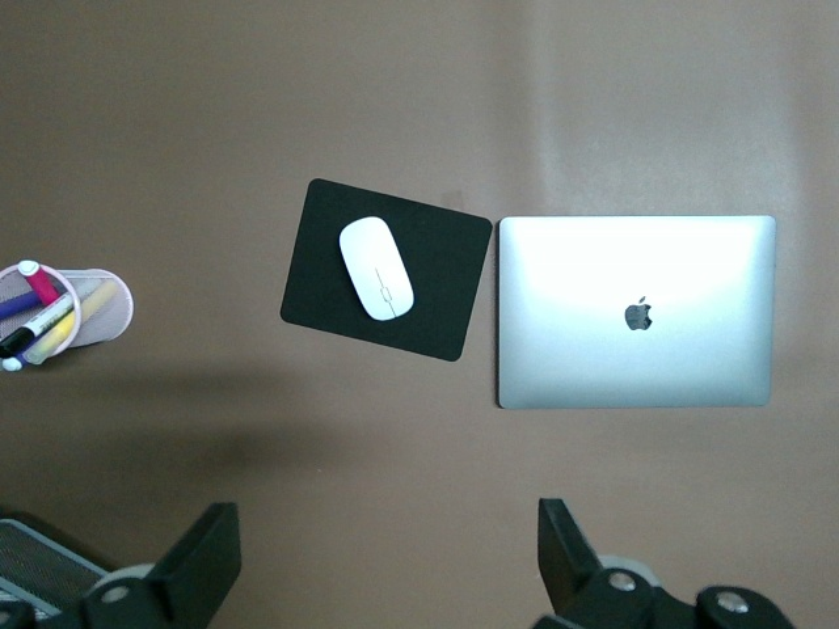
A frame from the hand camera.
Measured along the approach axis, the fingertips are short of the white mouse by 38 centimeters.
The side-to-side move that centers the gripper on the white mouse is 5 centimeters to the left.
